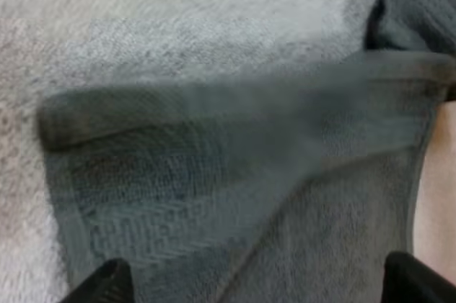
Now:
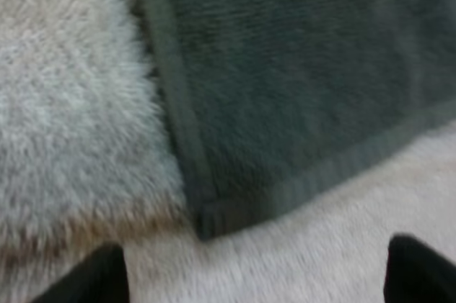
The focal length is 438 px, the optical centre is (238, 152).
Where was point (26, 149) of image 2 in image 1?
out of view
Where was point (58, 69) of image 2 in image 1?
out of view
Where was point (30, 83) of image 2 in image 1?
out of view
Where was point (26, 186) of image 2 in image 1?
out of view
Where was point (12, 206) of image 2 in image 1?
out of view
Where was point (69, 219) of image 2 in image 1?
out of view
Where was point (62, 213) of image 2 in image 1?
out of view
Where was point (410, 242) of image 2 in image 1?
on the gripper
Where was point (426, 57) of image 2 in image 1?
out of view
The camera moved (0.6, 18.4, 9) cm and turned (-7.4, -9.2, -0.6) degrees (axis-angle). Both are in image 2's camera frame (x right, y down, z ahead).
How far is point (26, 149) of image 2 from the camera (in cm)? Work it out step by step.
Match in image 1: out of view, so can't triangulate
Estimated depth ≈ 11.1 cm
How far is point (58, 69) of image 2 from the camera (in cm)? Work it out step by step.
Match in image 1: out of view, so can't triangulate
Estimated depth ≈ 11.4 cm
